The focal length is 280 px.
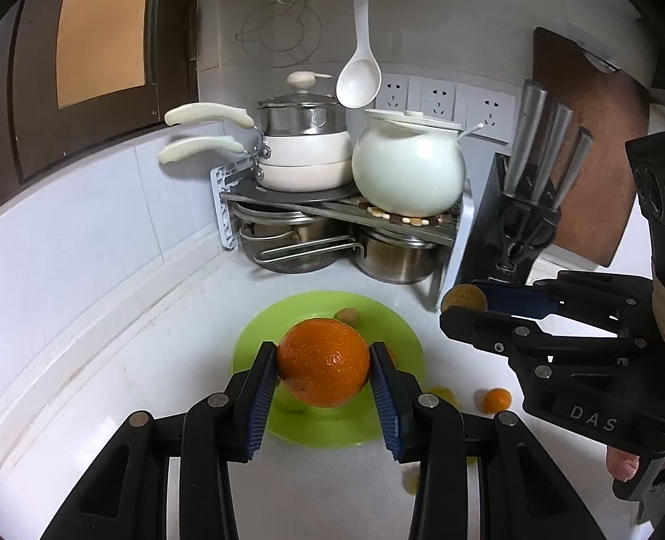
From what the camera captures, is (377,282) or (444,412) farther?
(377,282)

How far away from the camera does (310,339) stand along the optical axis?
104 mm

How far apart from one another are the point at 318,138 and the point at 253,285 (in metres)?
0.25

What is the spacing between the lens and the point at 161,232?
38.4 centimetres

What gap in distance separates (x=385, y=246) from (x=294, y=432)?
0.29 m

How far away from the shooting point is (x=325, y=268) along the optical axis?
0.48 metres

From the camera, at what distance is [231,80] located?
1.277 feet

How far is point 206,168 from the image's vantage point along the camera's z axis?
1.405ft

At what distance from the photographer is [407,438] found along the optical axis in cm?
6.6

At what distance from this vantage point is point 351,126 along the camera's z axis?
48.5 centimetres

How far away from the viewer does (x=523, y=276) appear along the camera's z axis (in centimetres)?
32.2

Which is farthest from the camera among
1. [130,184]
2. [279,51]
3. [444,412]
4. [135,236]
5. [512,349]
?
[279,51]

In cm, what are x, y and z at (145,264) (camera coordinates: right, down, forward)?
(-29.9, -1.2, 36.8)

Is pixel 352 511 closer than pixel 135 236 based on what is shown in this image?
Yes

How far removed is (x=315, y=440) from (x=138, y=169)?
1.366 feet

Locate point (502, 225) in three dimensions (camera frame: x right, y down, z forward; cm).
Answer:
(20.9, -5.6, 28.8)

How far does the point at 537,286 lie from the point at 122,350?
0.47 meters
